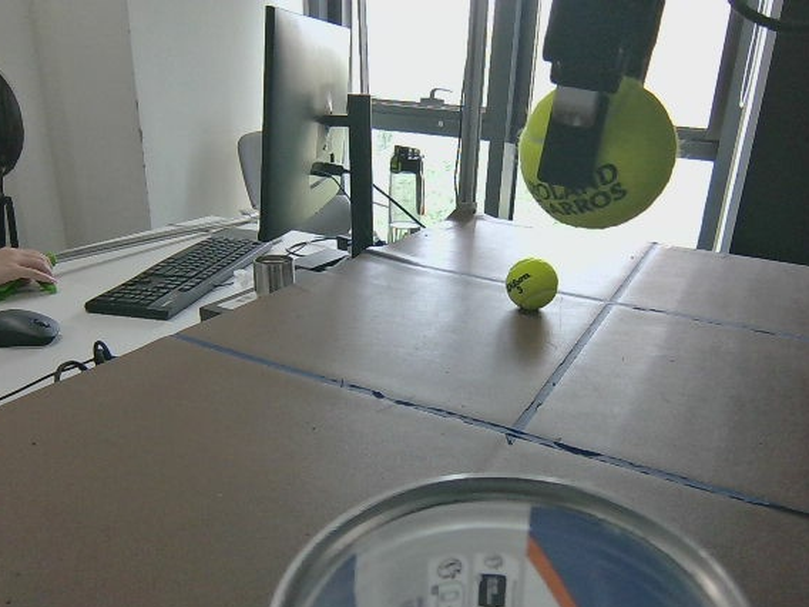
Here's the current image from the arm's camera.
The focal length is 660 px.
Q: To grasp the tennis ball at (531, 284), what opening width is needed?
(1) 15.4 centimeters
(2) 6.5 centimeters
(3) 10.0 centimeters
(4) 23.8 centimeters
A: 2
